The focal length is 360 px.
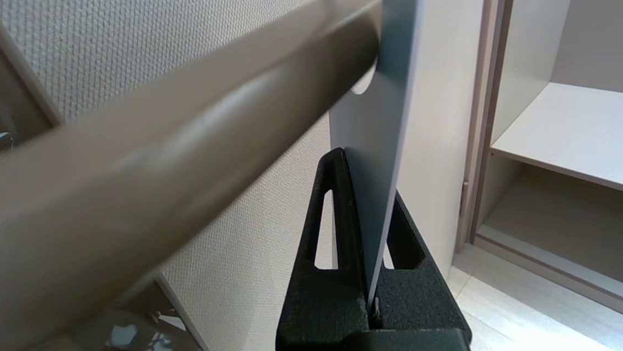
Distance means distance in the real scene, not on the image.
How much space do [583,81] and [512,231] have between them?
0.50 metres

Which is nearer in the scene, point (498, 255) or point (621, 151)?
point (621, 151)

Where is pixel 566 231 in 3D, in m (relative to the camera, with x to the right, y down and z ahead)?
(0.764, 0.167, 1.041)

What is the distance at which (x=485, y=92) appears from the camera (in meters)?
0.82

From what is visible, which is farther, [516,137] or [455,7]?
[516,137]

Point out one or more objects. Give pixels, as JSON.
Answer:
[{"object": "handle bar", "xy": [185, 133]}, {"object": "sign", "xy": [379, 133]}]

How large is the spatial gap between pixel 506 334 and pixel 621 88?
2.546 ft

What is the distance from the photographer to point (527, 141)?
3.052ft

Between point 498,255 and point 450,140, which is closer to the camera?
point 450,140

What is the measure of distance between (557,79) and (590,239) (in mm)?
500

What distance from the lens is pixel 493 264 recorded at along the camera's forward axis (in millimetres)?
1060

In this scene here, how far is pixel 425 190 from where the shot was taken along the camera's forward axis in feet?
2.28

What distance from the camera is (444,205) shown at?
0.84 metres

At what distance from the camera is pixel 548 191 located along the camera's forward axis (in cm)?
115.5

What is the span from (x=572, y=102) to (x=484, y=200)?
0.38 m

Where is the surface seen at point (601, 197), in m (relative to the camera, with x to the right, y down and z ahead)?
(0.931, 0.070, 1.111)

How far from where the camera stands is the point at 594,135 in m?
0.90

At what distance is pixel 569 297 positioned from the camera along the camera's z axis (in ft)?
3.14
